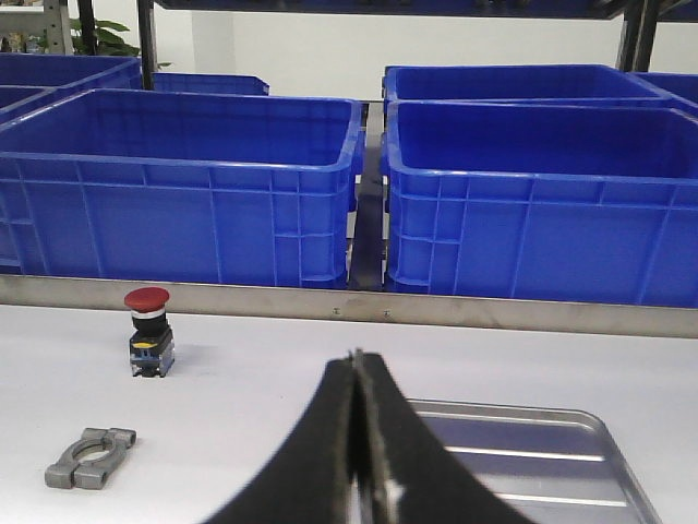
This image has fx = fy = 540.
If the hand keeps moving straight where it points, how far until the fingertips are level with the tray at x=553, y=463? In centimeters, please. 22.3
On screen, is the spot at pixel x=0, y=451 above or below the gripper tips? below
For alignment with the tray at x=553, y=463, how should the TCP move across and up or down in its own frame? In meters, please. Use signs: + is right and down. 0.149, 0.217
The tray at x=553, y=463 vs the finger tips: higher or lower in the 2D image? lower
